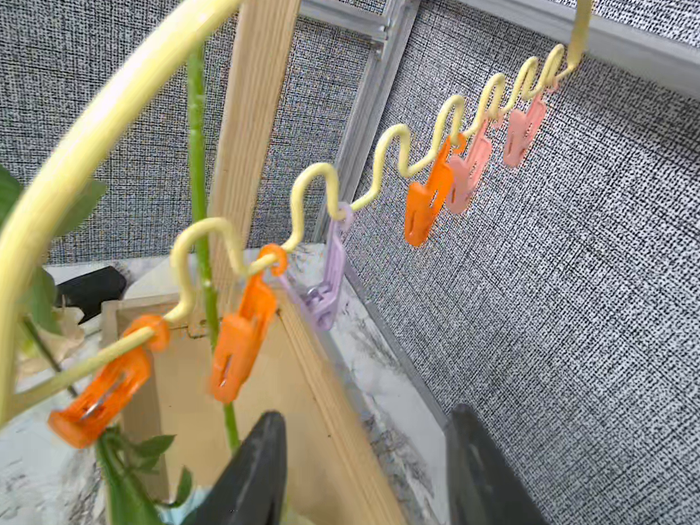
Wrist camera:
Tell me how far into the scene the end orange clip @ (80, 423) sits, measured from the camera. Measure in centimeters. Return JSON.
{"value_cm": 11.7}
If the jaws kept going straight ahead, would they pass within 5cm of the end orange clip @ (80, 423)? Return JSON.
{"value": false}
